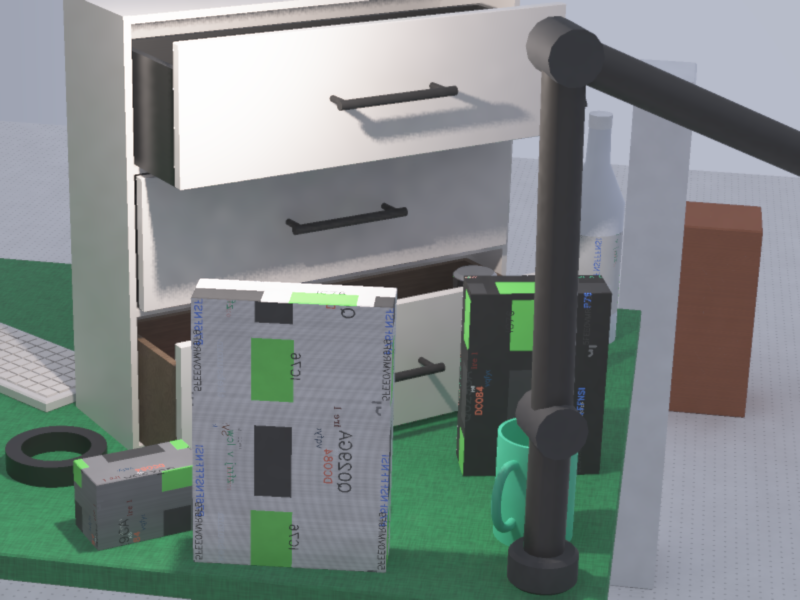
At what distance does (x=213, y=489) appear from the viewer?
72.40 inches

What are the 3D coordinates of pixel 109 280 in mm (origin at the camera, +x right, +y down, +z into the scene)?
(-320, -21, 2077)

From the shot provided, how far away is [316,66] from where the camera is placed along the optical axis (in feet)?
6.435

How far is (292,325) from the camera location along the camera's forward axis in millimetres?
1775

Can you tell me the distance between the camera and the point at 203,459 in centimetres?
182.9

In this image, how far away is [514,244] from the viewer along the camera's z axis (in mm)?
5818

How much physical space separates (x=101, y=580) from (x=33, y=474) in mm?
198

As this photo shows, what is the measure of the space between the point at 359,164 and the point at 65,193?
418.5cm

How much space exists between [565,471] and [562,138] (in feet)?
1.083

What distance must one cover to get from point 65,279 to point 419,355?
2.259ft

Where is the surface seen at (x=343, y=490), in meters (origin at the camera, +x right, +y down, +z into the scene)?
(-0.055, 0.185, 1.830)

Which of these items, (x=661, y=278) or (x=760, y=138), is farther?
(x=661, y=278)

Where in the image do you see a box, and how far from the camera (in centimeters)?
(134, 494), 188.4 centimeters

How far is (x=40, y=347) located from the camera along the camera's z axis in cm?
235.0

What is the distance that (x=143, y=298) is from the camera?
2.036 m

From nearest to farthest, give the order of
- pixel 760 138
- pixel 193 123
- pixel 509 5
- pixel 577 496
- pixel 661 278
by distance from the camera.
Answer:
pixel 760 138 → pixel 193 123 → pixel 577 496 → pixel 509 5 → pixel 661 278

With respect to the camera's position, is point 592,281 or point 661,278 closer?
point 592,281

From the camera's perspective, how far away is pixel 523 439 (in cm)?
195.2
